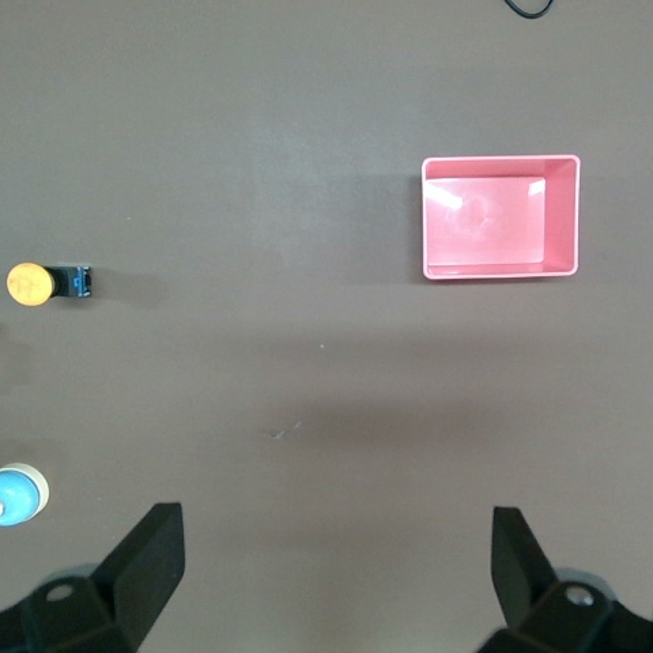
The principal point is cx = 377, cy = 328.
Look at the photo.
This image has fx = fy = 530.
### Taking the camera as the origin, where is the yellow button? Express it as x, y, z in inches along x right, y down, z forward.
-12.3, -1.6, 18.5

